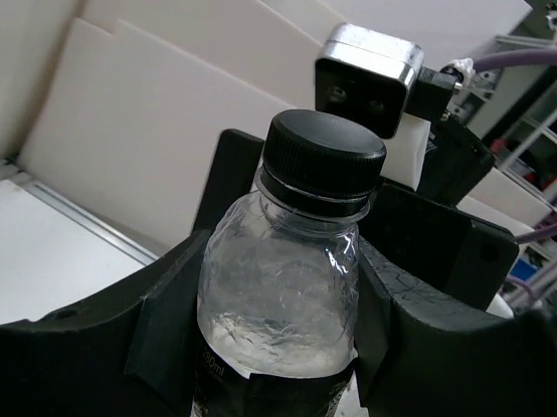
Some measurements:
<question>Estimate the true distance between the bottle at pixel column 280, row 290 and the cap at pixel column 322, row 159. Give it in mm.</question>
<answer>36 mm</answer>
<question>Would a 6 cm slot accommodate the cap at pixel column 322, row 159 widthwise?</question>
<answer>yep</answer>
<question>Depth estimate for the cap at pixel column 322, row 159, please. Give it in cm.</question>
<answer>9.4 cm</answer>
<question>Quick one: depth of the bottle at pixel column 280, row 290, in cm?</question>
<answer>10.2 cm</answer>
